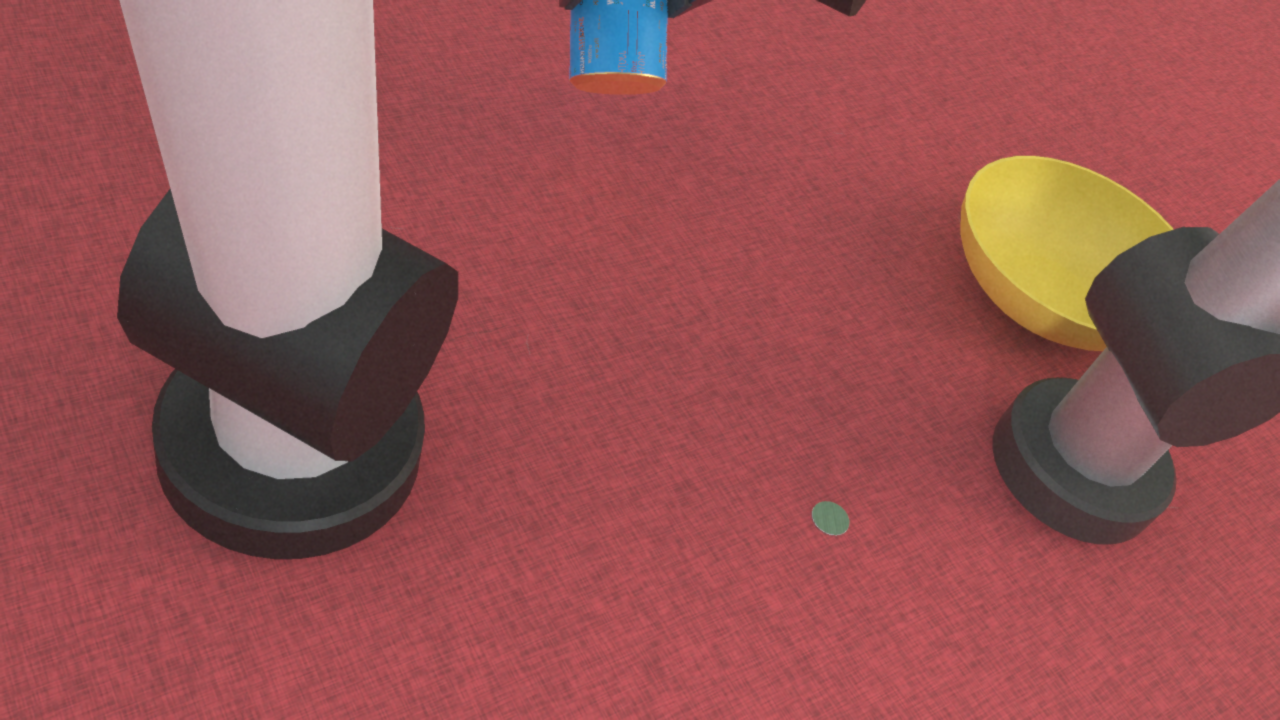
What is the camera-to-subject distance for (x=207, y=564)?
1.977 feet

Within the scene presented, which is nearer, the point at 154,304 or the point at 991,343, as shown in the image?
the point at 154,304

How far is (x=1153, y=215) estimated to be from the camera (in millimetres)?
910

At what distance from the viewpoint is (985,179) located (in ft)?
2.962

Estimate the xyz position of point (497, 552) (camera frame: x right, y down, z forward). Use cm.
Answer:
(-7.9, 10.6, 64.8)

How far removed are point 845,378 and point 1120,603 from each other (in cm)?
22.2

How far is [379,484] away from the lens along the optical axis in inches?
24.27

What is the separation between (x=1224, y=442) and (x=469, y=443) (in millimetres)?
546

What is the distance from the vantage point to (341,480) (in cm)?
61.2

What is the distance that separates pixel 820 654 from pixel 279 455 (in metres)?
0.312

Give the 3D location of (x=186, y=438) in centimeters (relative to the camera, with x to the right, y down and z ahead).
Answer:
(-23.4, 4.1, 60.6)

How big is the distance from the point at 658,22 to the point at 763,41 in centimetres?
27.9

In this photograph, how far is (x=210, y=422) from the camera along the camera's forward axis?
0.616 m

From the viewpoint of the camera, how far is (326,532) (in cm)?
60.0

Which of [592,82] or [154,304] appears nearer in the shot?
[154,304]

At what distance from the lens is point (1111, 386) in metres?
0.704

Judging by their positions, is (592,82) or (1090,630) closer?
(1090,630)
